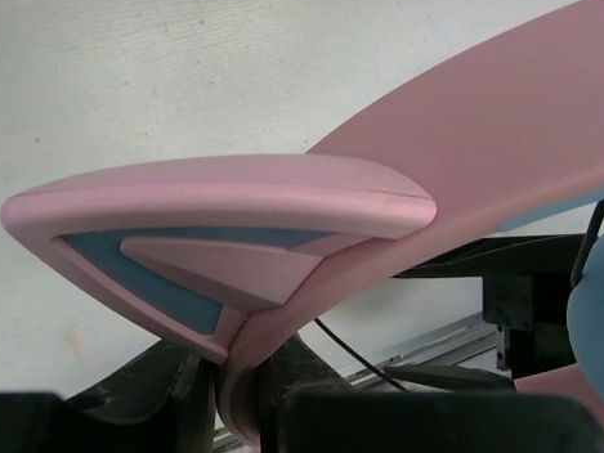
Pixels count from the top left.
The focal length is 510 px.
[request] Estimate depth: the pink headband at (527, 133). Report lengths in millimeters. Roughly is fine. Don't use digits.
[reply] seventy-three millimetres
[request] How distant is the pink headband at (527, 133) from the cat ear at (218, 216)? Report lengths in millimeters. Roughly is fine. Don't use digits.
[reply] forty-four millimetres
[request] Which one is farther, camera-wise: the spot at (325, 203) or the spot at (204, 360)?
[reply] the spot at (204, 360)
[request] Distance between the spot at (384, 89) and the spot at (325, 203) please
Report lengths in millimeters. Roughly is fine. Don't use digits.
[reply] three hundred forty-nine millimetres
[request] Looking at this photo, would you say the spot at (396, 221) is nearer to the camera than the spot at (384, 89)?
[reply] yep
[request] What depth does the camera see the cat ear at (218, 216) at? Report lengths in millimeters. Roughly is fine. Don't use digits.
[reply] seventy-two millimetres
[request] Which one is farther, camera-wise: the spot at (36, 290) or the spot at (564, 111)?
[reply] the spot at (36, 290)
